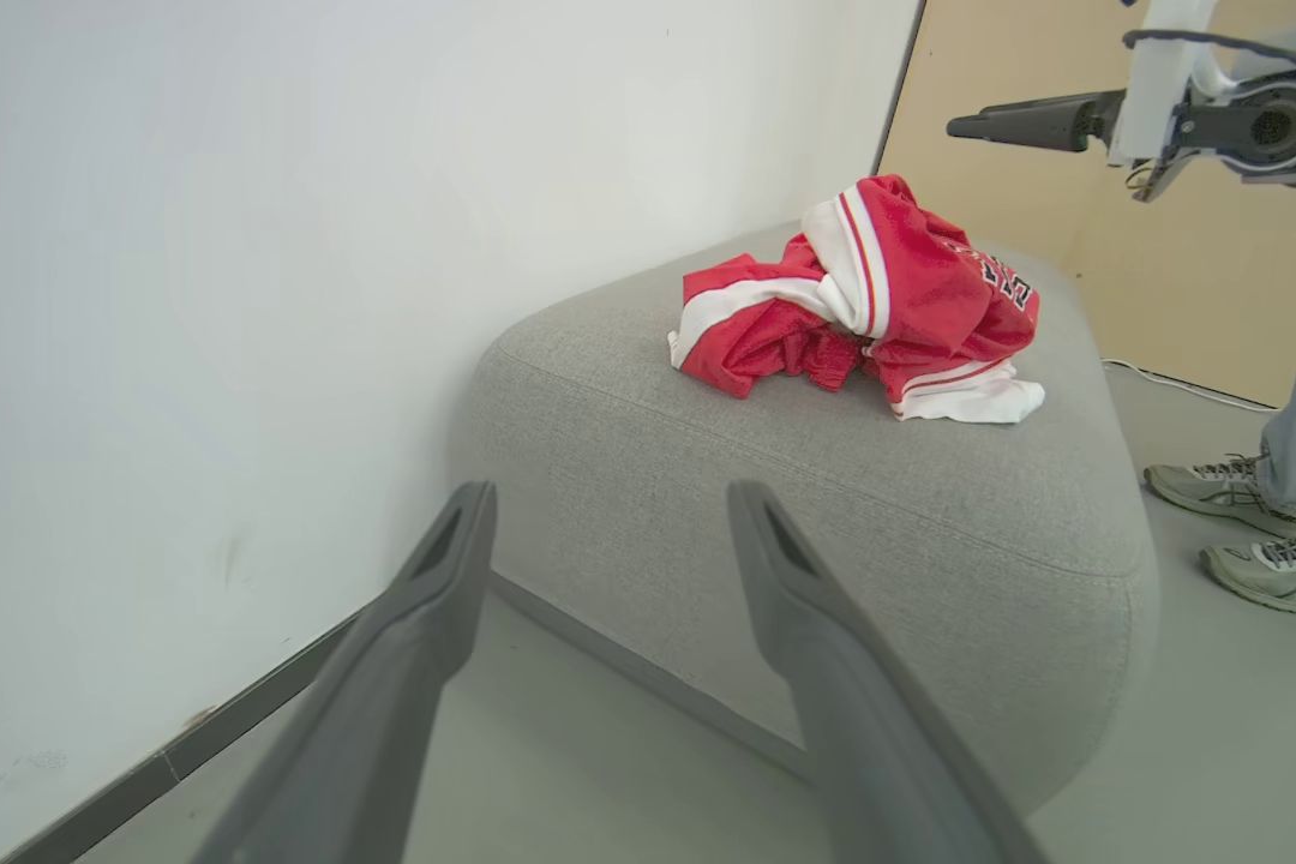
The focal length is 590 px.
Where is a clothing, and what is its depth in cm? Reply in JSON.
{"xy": [883, 298], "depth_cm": 36.4}
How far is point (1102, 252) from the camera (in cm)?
158.2
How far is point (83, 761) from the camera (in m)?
0.391
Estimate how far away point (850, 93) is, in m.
1.260
